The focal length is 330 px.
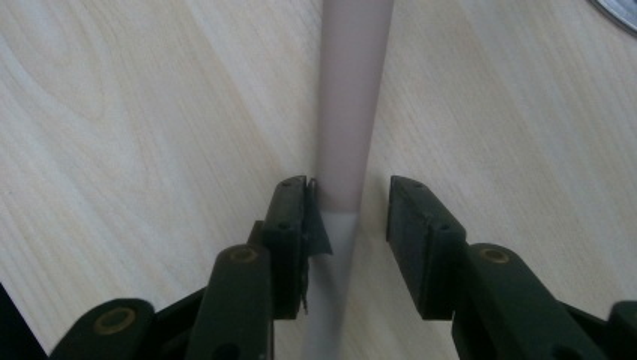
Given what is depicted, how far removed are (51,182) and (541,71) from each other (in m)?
0.175

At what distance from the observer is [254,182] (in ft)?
0.375

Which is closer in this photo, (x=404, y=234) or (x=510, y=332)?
(x=510, y=332)

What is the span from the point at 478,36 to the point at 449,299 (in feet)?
0.286

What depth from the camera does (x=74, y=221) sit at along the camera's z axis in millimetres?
116

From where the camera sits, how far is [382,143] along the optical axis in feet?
0.370

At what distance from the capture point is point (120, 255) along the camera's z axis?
0.117m

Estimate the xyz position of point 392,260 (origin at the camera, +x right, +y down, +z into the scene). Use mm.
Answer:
(27, 28, 117)

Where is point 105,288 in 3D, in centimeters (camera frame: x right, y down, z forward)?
(-7.7, 4.0, 11.8)

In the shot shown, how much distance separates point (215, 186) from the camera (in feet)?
0.376

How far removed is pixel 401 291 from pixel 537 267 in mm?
49

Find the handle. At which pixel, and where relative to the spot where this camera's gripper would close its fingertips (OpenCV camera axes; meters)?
(346,135), offset (0.000, -0.022, -0.014)

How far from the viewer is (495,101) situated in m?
0.111

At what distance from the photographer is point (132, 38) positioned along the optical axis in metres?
0.110

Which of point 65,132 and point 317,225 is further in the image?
point 65,132

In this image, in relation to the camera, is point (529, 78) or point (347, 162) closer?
point (347, 162)

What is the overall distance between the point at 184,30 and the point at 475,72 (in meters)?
0.100

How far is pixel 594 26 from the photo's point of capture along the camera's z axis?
0.357ft
